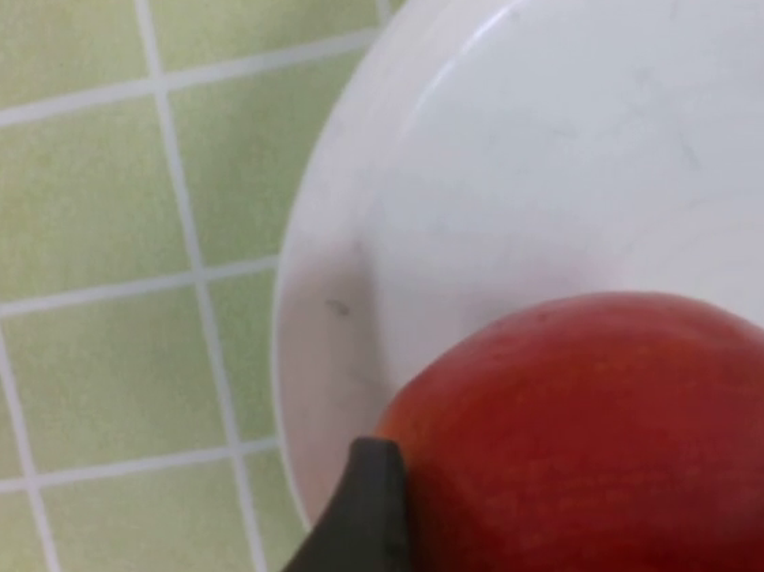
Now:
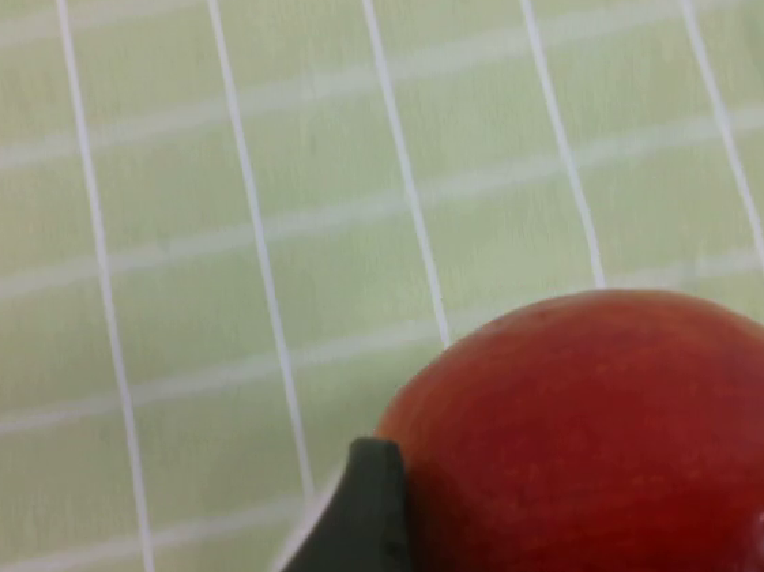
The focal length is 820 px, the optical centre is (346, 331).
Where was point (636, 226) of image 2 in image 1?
out of view
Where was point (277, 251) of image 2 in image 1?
out of view
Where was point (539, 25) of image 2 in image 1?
out of view
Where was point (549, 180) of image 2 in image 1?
out of view
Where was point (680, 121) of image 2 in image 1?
out of view
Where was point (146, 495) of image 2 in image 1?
[153, 40]
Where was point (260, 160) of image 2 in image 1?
out of view
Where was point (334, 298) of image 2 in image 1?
out of view
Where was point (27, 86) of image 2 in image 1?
out of view
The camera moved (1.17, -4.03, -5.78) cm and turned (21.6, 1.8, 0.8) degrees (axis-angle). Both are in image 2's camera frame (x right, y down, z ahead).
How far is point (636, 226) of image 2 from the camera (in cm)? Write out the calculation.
In image 1: out of view, so can't triangulate
Estimated depth ~ 25.0 cm
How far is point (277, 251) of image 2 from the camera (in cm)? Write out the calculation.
In image 1: out of view, so can't triangulate
Estimated depth ~ 25.5 cm
